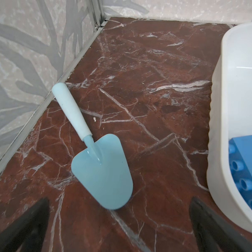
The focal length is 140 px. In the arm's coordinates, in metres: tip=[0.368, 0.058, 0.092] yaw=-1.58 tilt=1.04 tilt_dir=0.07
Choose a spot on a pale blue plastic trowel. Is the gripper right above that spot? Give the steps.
Pale blue plastic trowel: pixel (101, 172)
Where the gripper would land: (127, 213)
Offset right in the picture ≈ -0.030 m
Offset up in the picture ≈ 0.043 m
Picture right, in the arm's axes = (cos(yaw), sin(yaw)) = (cos(-1.58), sin(-1.58)) = (-0.009, -1.000)
Picture up, in the arm's axes = (-sin(yaw), cos(yaw)) = (1.000, -0.009)
Move = offset right * picture right + offset up * picture up = -0.030 * (-0.009, -1.000) + 0.043 * (1.000, -0.009) = (0.043, 0.030) m
Goal = tip + move = (0.368, 0.058) + (0.043, 0.030) = (0.411, 0.088) m
Distance to move = sqrt(0.043^2 + 0.030^2) = 0.052 m
Lined up (within 0.02 m)? 0.052 >= 0.02, so no
